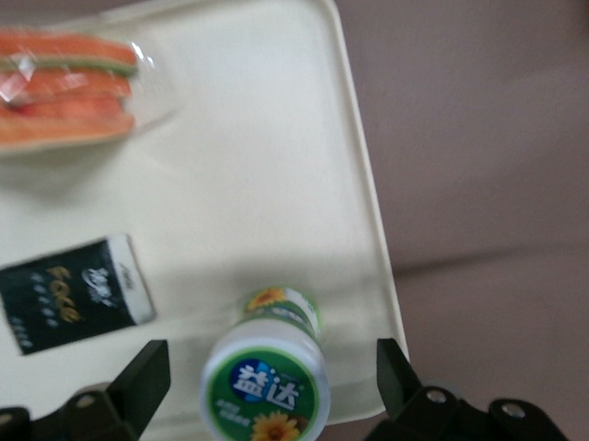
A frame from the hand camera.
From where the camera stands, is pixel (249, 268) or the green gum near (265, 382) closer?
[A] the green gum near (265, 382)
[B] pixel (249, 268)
[A] the green gum near (265, 382)
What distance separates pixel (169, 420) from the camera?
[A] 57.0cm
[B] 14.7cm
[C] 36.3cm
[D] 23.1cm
[D] 23.1cm
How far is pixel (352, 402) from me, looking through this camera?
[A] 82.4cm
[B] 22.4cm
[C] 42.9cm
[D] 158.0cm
[B] 22.4cm
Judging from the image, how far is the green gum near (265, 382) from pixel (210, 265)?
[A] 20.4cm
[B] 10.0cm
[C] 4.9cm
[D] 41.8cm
[B] 10.0cm
